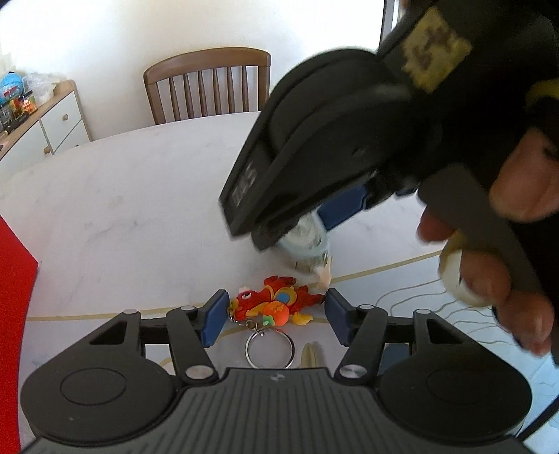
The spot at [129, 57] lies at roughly 700 millimetres from the camera.
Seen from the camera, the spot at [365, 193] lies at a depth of 135 millimetres.
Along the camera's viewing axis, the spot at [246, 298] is 152 millimetres out.
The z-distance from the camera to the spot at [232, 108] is 929 millimetres.
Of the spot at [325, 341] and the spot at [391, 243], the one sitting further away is the spot at [391, 243].
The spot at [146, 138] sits 326 millimetres from the camera.
